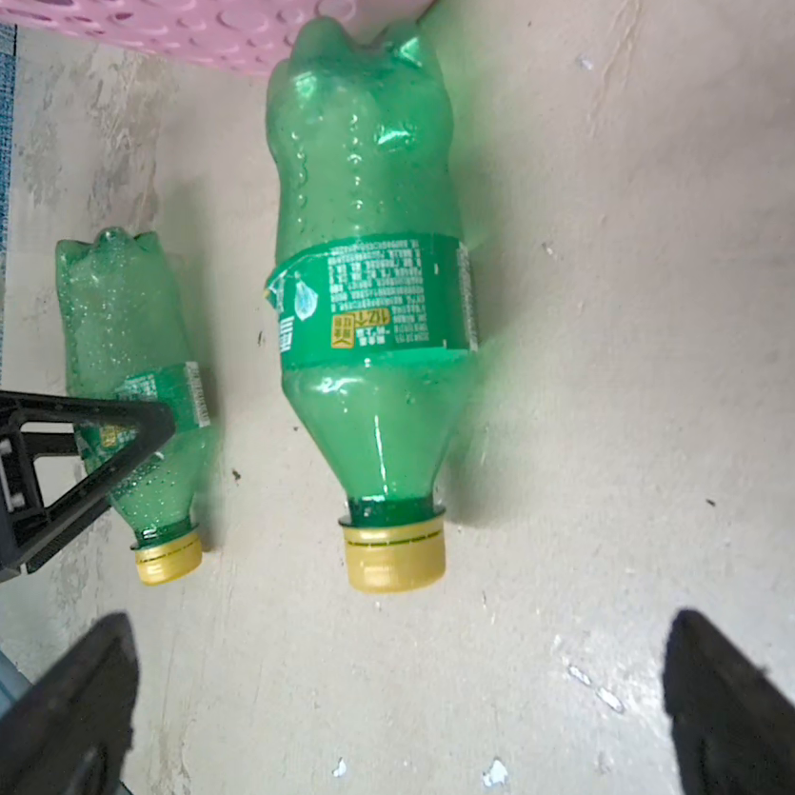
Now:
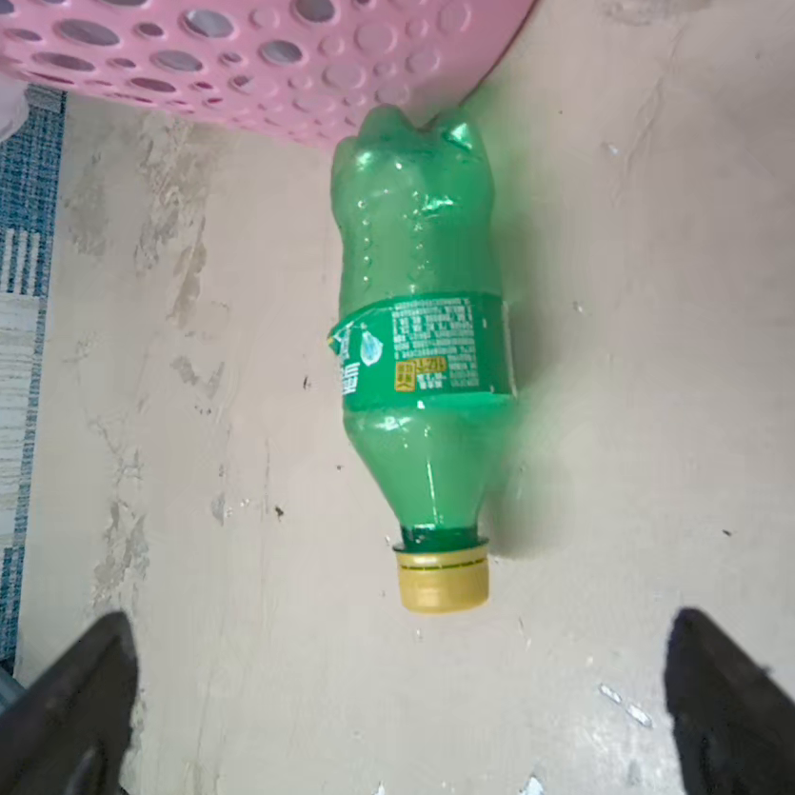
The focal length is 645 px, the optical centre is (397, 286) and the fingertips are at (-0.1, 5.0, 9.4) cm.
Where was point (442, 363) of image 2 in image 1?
[385, 316]
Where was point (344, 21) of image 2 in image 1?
out of view
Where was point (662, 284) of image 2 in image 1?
[642, 219]
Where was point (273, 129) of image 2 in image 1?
[201, 52]
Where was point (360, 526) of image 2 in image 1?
[317, 490]
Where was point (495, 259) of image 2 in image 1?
[453, 195]
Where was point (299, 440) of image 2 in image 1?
[255, 399]
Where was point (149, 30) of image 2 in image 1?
out of view
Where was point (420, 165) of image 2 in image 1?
[363, 87]
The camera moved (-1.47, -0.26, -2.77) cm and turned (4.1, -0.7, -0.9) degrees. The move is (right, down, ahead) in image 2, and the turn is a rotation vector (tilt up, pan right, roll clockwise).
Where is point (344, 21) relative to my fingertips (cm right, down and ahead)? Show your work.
Same point in image 1: out of view, so can't triangulate
Depth ≈ 20.9 cm
Right of the camera ≈ -1.7 cm
Down from the camera ≈ -8.0 cm
Offset = (right, down, depth) - fingertips = (-1.7, -8.0, 20.9) - (-0.1, 5.0, 9.4) = (-1.6, -13.0, 11.5) cm
Between the fingers? no
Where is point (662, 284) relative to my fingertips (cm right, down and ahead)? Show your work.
Same point in image 1: (642, 219)
Lens distortion: small, but non-square pixels can throw off triangulation
Depth ≈ 20.7 cm
Right of the camera = (x - centre x) × depth / focal length = (662 - 397) × 20.7 / 645 = 8.5 cm
Down from the camera = (y - centre y) × depth / focal length = (284 - 286) × 20.7 / 645 = -0.1 cm
Offset = (right, down, depth) - fingertips = (8.5, -0.1, 20.7) - (-0.1, 5.0, 9.4) = (8.6, -5.1, 11.3) cm
Between the fingers? no
